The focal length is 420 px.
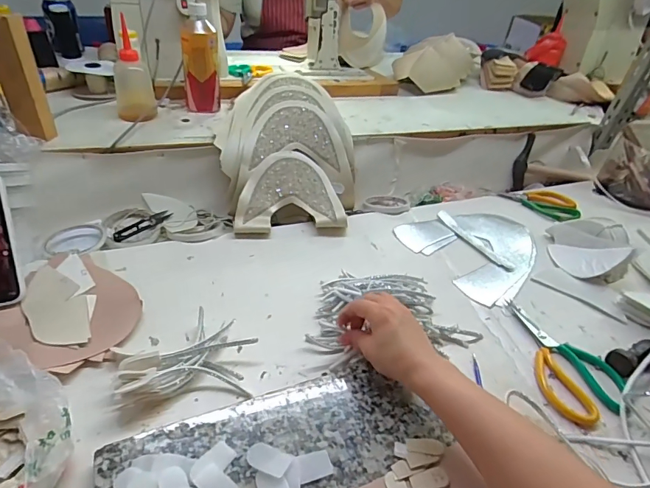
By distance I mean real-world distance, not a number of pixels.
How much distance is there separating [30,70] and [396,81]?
760 millimetres

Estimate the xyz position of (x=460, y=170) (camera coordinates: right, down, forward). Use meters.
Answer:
(0.294, -0.159, 0.903)

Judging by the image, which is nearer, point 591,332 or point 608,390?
point 608,390

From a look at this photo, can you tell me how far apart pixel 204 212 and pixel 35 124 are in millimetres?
283

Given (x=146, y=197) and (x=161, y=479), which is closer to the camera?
(x=161, y=479)

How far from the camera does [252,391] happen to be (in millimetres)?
481

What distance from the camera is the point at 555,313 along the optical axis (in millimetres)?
629

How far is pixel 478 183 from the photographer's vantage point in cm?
91.5

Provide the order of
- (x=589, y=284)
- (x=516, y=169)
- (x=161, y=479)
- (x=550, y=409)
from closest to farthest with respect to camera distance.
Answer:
(x=161, y=479)
(x=550, y=409)
(x=589, y=284)
(x=516, y=169)

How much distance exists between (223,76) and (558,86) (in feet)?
2.79

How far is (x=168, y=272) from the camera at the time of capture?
0.61 meters

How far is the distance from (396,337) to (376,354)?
0.03 metres

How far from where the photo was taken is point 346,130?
78.9 centimetres

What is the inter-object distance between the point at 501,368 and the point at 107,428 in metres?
0.47

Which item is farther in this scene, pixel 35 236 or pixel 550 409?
pixel 35 236

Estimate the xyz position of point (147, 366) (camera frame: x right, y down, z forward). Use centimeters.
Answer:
(-19.6, 13.5, 46.2)

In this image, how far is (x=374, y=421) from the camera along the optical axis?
444mm

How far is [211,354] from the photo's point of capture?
0.51 m

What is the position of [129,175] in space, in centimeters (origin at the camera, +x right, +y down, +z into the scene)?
(-33.0, -11.5, 70.4)

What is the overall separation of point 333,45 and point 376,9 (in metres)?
0.14

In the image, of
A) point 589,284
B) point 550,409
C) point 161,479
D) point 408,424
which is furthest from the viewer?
point 589,284

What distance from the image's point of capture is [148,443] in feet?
1.32

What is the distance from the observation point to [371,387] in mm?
474
